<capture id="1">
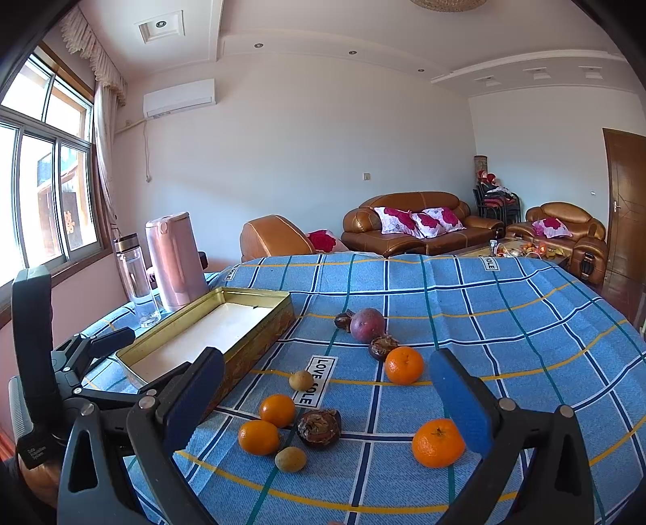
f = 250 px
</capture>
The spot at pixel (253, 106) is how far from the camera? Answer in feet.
7.0 ft
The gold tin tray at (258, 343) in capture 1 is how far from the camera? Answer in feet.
1.1 ft
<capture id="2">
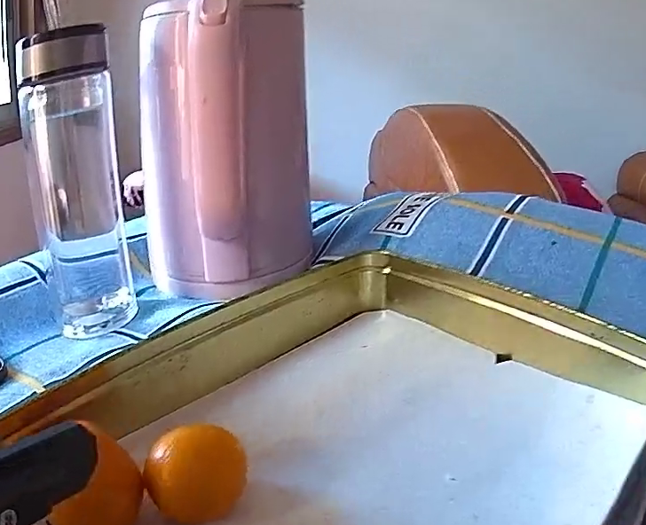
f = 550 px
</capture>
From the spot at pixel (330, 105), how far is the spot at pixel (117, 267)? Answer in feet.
7.1 ft
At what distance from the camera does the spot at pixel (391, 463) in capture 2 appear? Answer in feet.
0.7 ft
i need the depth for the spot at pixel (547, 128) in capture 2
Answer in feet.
7.8 ft
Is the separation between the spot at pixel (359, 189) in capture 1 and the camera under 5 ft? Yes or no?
no
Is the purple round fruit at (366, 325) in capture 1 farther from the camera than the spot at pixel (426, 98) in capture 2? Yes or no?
no
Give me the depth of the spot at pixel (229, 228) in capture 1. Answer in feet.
8.1 ft
